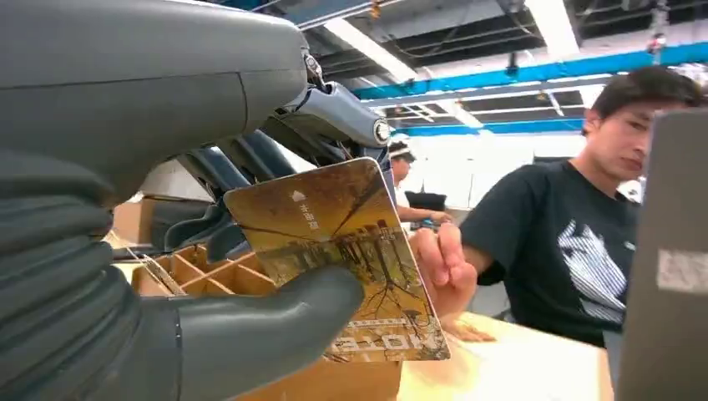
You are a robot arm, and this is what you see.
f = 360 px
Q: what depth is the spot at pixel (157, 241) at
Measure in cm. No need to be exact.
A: Approx. 74 centimeters.
